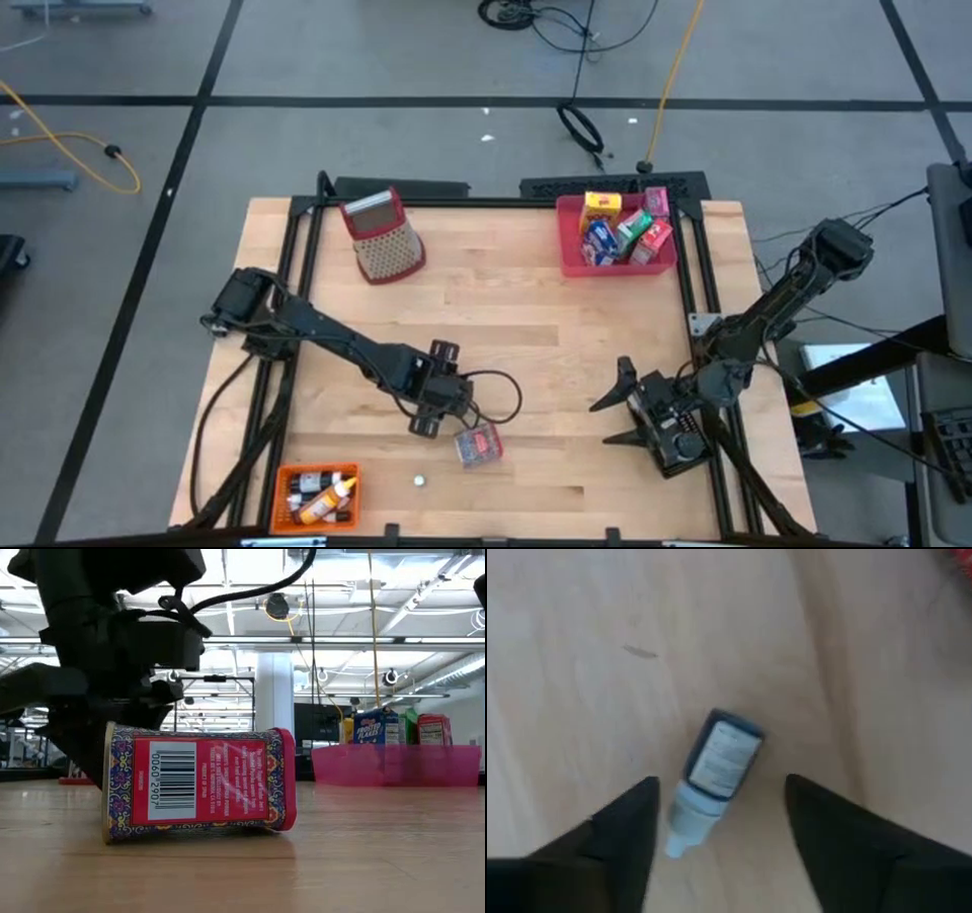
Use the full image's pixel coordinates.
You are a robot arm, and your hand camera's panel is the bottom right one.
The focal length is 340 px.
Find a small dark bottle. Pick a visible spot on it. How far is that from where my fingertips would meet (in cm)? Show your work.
Where the fingertips would meet: pixel (720, 787), depth ≈ 11.0 cm
Small dark bottle: pixel (717, 762), depth ≈ 9.9 cm
Ahead = object depth - fingertip depth = 9.9 - 11.0 = -1.1 cm
Right of the fingertips ≈ -0.2 cm
Down from the fingertips ≈ -0.9 cm
Total distance = √(ahead² + right² + down²) = √((-1.1)² + (-0.2)² + (-0.9)²) = 1.4 cm
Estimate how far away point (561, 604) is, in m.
0.12
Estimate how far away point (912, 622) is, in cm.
9.9
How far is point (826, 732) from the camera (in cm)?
10.6
